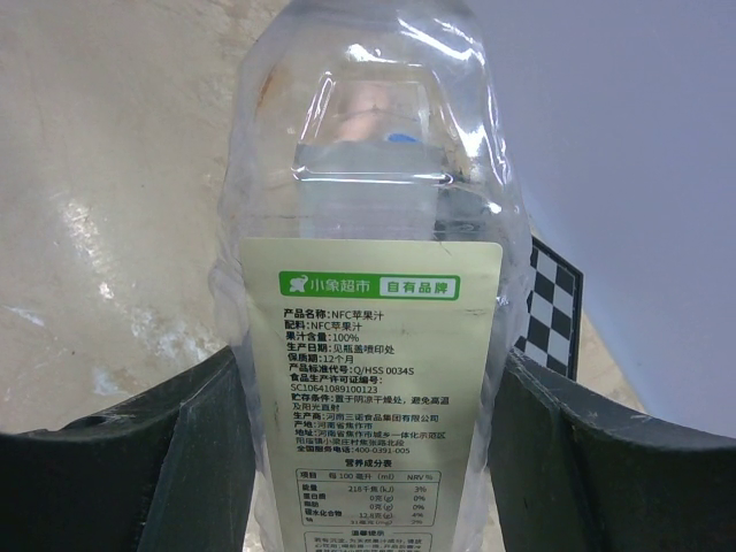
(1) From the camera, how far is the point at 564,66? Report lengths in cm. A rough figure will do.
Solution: 58cm
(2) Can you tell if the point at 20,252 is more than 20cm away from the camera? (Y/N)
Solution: Y
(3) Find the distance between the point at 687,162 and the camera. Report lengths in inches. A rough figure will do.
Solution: 21in
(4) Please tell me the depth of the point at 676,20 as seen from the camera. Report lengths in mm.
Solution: 487mm
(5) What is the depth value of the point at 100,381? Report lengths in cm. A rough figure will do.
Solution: 32cm
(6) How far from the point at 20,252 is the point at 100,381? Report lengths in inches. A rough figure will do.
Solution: 4in
